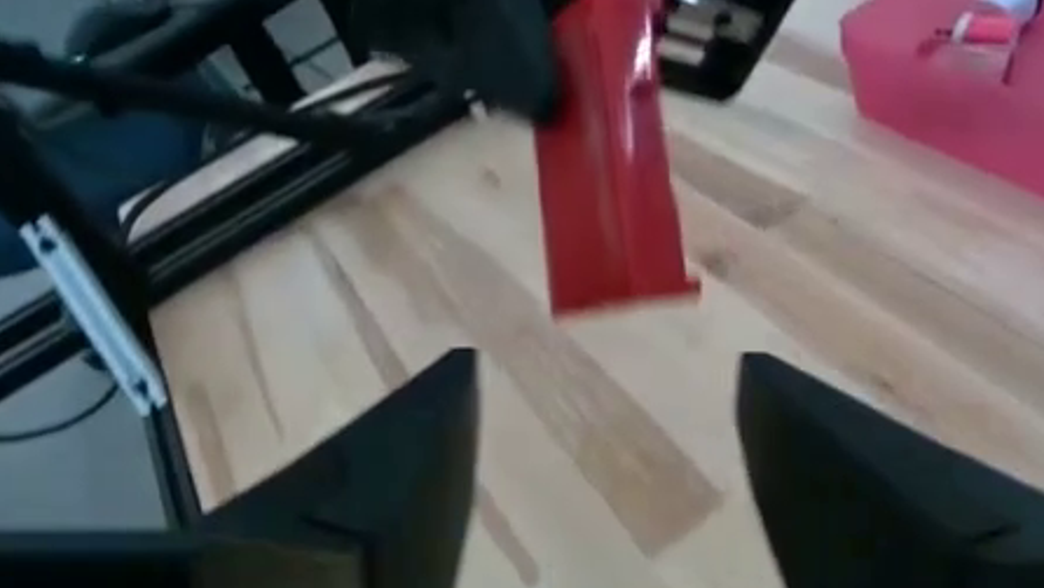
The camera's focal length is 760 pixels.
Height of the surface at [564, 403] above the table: 0 mm.
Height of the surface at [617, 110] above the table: 262 mm.
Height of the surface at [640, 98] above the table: 262 mm.
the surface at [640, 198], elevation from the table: 251 mm.
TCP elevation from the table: 256 mm.
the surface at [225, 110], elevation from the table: 108 mm.
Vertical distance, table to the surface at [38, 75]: 191 mm.
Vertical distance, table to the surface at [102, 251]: 61 mm.
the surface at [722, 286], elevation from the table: 0 mm.
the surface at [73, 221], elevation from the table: 92 mm.
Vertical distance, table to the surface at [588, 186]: 251 mm.
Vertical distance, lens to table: 346 mm.
